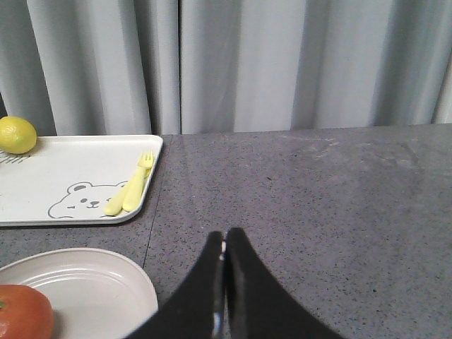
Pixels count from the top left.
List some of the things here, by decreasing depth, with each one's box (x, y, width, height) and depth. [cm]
1. gray curtain: [0, 0, 452, 135], 66.1 cm
2. yellow lemon: [0, 117, 37, 37], 59.7 cm
3. white tray: [0, 135, 162, 92], 55.0 cm
4. yellow fork: [122, 151, 32, 61], 48.0 cm
5. white plate: [0, 248, 157, 91], 35.5 cm
6. red tomato: [0, 285, 54, 54], 27.5 cm

